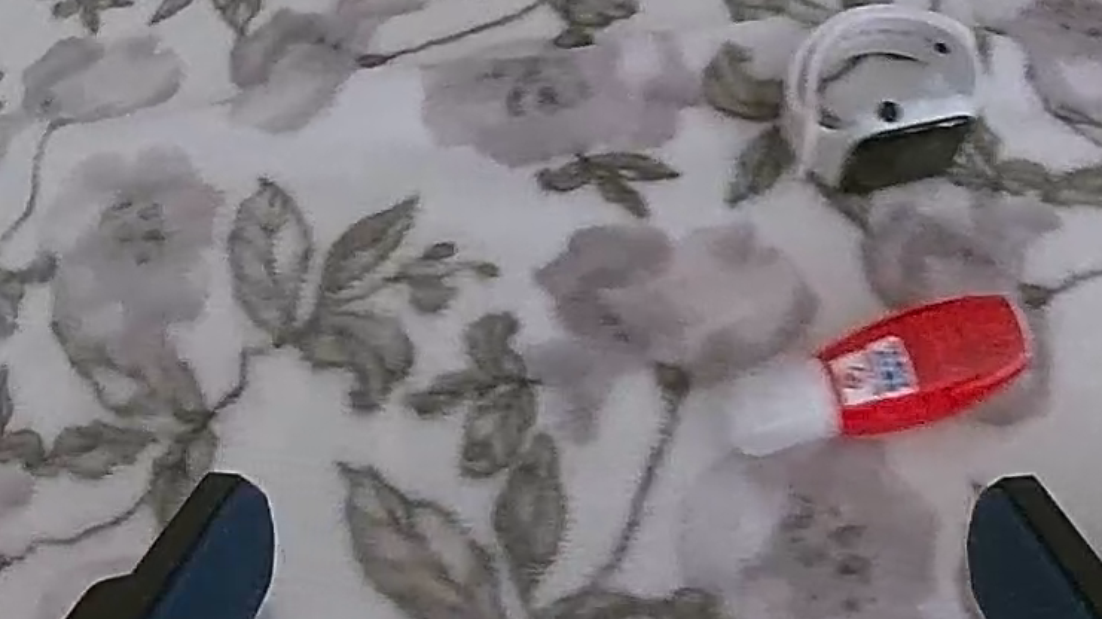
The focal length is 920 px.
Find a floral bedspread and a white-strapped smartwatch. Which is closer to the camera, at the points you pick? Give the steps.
Floral bedspread: at (266, 54), depth ≈ 27.9 cm
White-strapped smartwatch: at (879, 88), depth ≈ 22.9 cm
Compare the depths: 22.9 < 27.9
Closer: white-strapped smartwatch
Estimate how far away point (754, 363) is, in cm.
22.6
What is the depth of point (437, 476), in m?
0.215
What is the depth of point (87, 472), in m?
0.214
